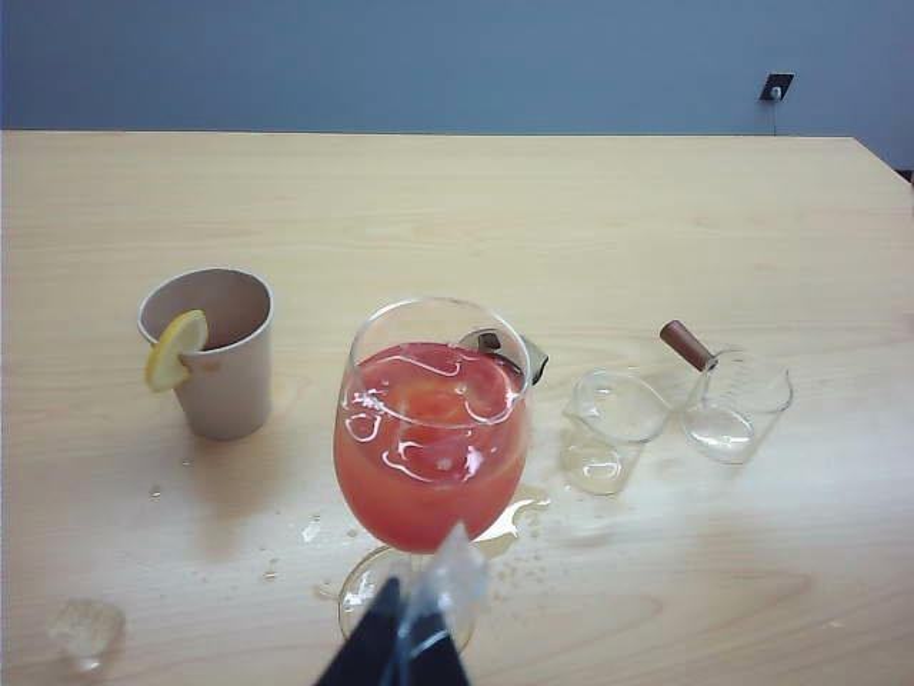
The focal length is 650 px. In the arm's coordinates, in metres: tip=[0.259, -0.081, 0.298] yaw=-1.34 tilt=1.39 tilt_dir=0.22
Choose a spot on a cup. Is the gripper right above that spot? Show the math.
Cup: at (223, 399)
Going straight down, the gripper lands: below the picture
Error right in the picture ≈ -0.129 m
Error up in the picture ≈ 0.236 m
Picture right, in the arm's axes = (cos(yaw), sin(yaw)) = (cos(-1.34), sin(-1.34)) = (0.229, -0.973)
Picture up, in the arm's axes = (-sin(yaw), cos(yaw)) = (0.973, 0.229)
Move = error right × picture right + error up × picture up = -0.129 × (0.229, -0.973) + 0.236 × (0.973, 0.229) = (0.200, 0.180) m
Goal = tip + move = (0.259, -0.081) + (0.200, 0.180) = (0.459, 0.099) m
Length of the move = √(0.200² + 0.180²) = 0.269 m
Lined up (within 0.02 m)? 0.269 ≥ 0.02, so no
